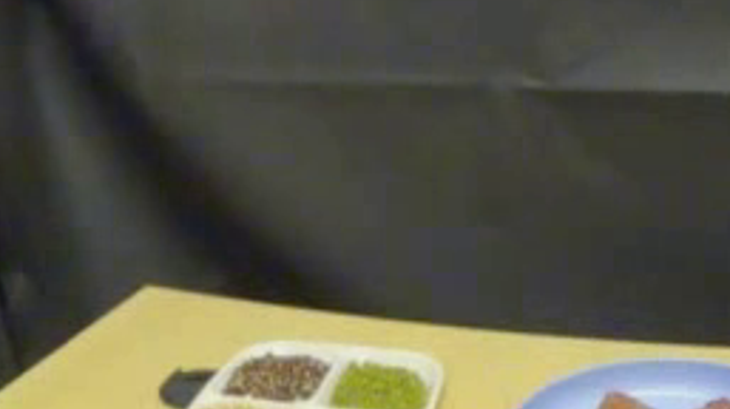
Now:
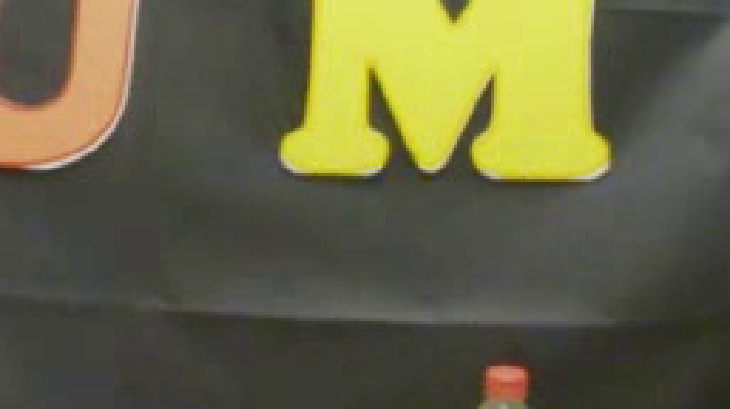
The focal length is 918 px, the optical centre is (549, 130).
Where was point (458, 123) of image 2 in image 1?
out of view
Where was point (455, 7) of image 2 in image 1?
out of view
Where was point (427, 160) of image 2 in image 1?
out of view
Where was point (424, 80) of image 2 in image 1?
out of view
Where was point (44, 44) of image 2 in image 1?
out of view
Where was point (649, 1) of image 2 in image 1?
out of view
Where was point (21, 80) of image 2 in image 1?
out of view
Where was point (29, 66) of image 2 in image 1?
out of view
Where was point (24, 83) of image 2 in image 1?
out of view
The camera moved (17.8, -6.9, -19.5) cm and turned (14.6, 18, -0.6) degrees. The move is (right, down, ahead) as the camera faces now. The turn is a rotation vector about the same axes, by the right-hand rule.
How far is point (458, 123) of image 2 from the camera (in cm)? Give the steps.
Same point in image 1: out of view, so can't triangulate
Depth by eye ≈ 100.5 cm
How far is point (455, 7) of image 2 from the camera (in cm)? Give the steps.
Same point in image 1: out of view, so can't triangulate
Depth by eye ≈ 100.9 cm
